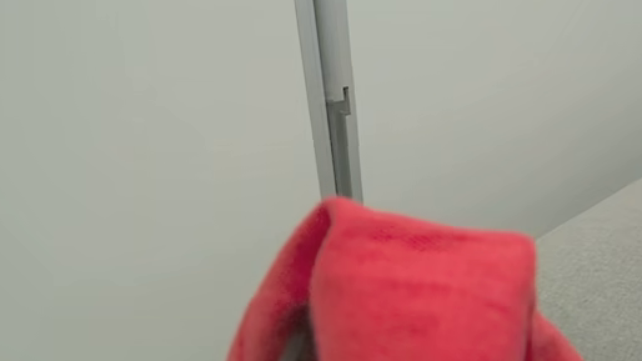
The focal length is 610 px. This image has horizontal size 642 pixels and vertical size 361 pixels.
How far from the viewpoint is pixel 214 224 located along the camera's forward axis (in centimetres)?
65.4

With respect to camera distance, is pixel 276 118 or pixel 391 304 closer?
pixel 391 304

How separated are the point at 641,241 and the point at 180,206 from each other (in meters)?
0.45

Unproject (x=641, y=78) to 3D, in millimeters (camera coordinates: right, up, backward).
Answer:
(668, 215, -1252)

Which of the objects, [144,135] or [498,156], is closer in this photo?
[144,135]

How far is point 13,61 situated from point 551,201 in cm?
90.9

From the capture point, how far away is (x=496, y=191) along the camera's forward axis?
39.07 inches

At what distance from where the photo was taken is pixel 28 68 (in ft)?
1.72

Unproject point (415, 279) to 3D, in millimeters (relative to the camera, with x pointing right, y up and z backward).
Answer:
(12, -12, -74)

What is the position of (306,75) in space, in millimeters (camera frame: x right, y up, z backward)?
(-14, 115, -705)

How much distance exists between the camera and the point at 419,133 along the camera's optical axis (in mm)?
848

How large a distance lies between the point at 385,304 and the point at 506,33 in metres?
0.93

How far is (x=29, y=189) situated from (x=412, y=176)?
49.3 centimetres

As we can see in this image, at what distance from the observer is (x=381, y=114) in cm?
79.7

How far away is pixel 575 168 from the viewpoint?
1.15 metres

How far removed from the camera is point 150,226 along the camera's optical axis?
23.93 inches

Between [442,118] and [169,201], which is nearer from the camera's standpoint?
[169,201]

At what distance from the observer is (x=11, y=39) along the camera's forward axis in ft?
1.68

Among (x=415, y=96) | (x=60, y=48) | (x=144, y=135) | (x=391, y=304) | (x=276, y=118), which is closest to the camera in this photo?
(x=391, y=304)

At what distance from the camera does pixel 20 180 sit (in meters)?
0.53

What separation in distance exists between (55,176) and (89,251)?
7.4 centimetres

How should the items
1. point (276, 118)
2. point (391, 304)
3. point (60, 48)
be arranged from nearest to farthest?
1. point (391, 304)
2. point (60, 48)
3. point (276, 118)

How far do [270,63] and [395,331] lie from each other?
0.62 m
